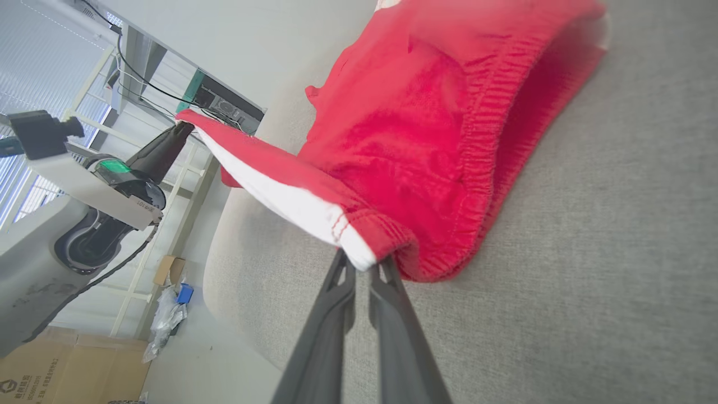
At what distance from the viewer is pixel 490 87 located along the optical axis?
121 mm

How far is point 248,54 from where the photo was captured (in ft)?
2.817

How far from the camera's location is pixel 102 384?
148.6 centimetres

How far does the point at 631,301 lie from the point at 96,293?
2.449 meters

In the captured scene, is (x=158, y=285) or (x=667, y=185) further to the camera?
(x=158, y=285)

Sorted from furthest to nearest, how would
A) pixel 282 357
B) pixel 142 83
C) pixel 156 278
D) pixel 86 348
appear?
pixel 156 278
pixel 86 348
pixel 142 83
pixel 282 357

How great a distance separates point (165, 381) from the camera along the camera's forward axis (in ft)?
4.520

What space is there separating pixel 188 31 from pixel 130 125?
1.435 metres

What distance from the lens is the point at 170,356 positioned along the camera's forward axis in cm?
146.5

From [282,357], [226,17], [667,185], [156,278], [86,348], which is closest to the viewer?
[667,185]

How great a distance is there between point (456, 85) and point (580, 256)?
0.337 feet

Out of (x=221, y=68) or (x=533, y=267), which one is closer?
(x=533, y=267)

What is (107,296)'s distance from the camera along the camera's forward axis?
1746 mm

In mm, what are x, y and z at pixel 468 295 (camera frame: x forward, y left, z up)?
(140, -56, -36)

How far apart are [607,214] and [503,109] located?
0.197 ft

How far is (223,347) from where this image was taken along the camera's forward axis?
41.44 inches

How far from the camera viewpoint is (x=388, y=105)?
0.176 meters

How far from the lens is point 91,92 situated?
1663mm

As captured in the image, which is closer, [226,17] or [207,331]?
[226,17]

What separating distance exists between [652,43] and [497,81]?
0.071m

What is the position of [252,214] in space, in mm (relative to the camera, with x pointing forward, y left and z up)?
(429, 166, 16)

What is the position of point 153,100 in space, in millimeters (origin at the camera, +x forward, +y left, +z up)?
(1281, 972, 589)

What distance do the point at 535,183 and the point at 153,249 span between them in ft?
7.715
